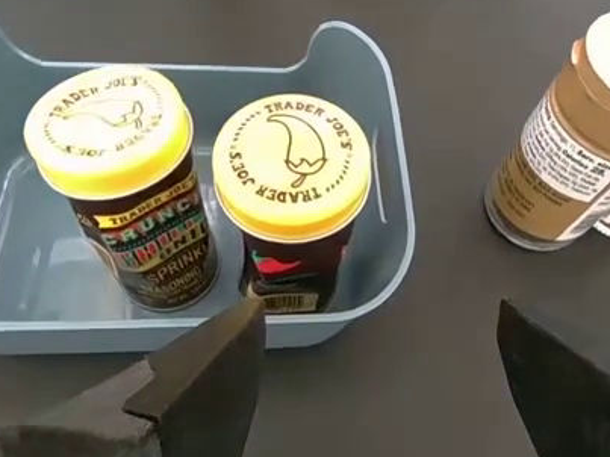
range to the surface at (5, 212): 25.8 cm
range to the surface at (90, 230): 17.4 cm
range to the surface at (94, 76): 16.8 cm
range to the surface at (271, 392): 22.3 cm
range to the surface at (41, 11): 33.4 cm
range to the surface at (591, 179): 20.5 cm
